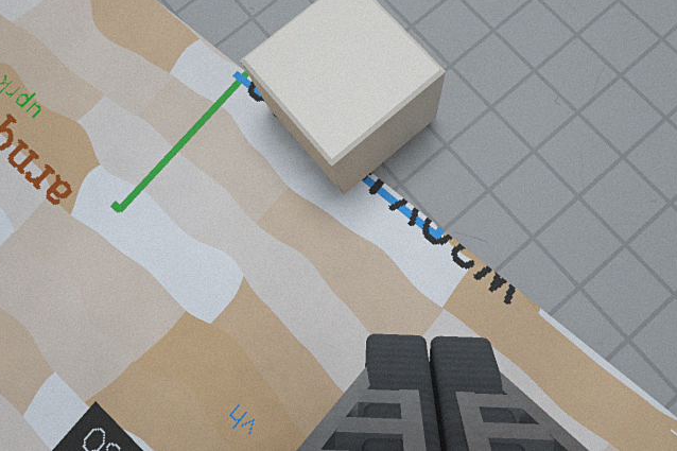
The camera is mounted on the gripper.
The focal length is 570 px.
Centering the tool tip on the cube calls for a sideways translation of 19 mm to the left.
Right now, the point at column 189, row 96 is 183 mm from the gripper tips.
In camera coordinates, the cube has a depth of 192 mm.
